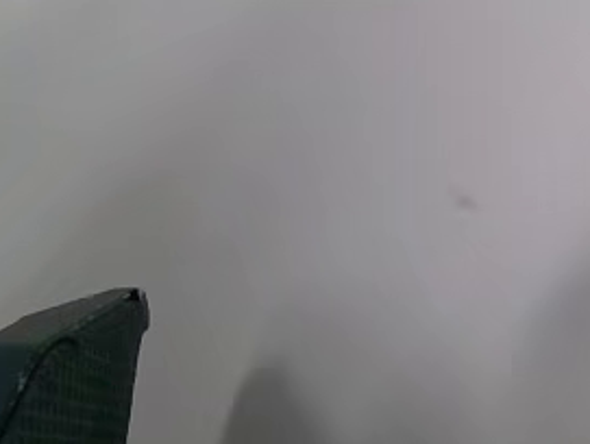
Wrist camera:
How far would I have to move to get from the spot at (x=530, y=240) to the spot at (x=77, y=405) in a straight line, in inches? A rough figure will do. 3 inches.
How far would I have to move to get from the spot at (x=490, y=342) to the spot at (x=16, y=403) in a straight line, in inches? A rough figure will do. 3 inches.
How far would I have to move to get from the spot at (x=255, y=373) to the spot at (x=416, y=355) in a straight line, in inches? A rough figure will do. 1 inch.
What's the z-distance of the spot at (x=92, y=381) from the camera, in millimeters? 84 millimeters.
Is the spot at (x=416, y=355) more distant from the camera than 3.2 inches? Yes.
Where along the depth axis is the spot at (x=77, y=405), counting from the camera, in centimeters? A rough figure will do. 8 centimeters.
